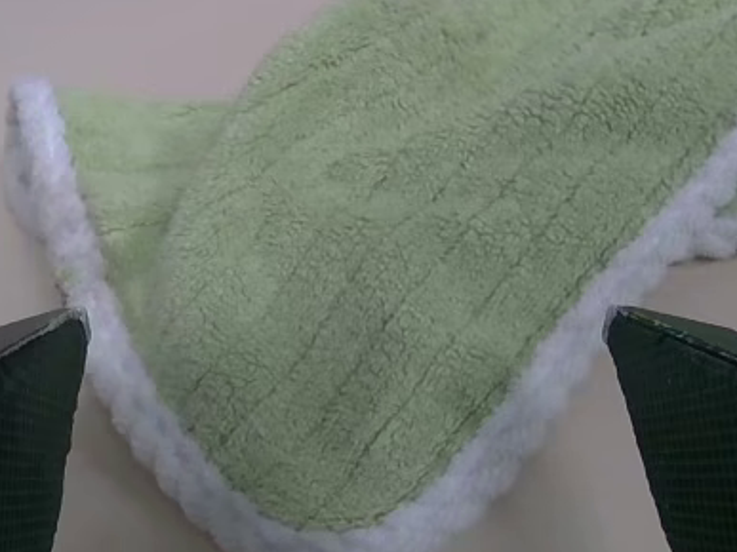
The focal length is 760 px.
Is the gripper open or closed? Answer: The gripper is open, with its two fingers spread wide apart.
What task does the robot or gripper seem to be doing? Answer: It seems to be getting ready to pick up or fold a cloth lying on a flat surface.
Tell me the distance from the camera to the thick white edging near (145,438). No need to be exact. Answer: Approximately 13 cm.
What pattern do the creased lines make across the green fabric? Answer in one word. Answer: Stripes
